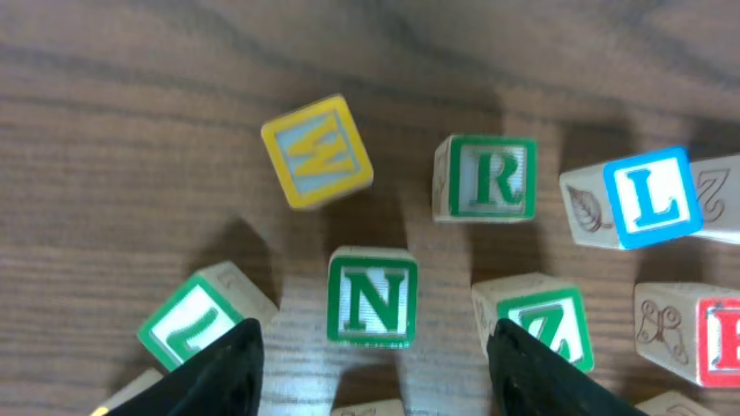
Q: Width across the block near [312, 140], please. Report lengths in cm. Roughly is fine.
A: 3cm
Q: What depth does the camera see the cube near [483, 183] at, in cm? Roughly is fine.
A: 13cm
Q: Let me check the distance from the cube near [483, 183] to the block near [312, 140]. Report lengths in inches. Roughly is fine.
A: 2in
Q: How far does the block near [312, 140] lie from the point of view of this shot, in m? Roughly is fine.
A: 0.13m
